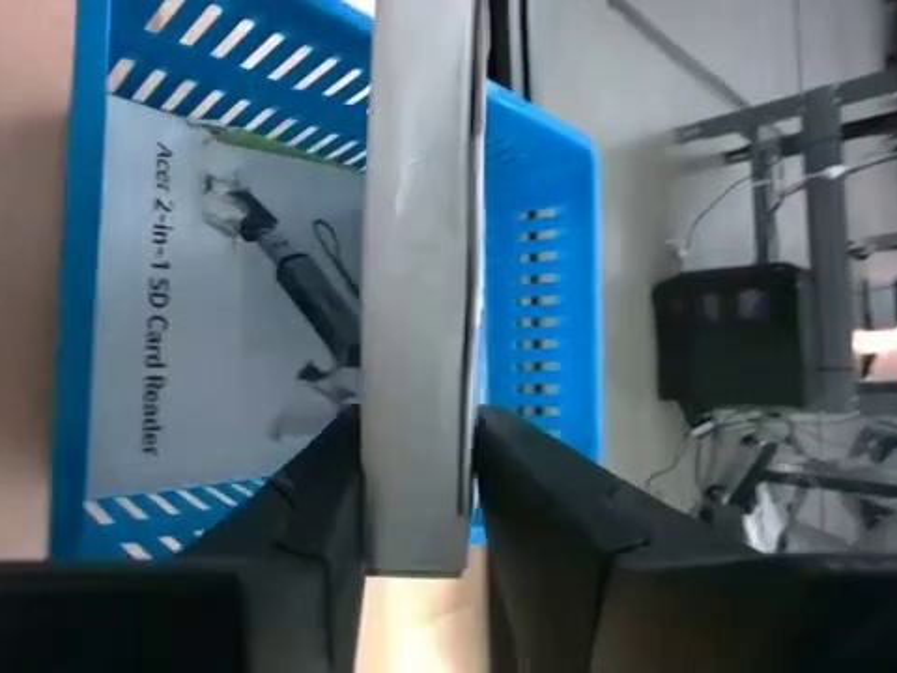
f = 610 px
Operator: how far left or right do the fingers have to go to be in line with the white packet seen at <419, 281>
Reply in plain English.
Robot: With respect to the gripper tips, the lateral displacement of the white packet seen at <419, 281> is 5 millimetres left.
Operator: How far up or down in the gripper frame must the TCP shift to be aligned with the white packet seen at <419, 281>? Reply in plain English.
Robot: The vertical component of the white packet seen at <419, 281>'s offset from the gripper axis, in the wrist image, is 34 millimetres up.
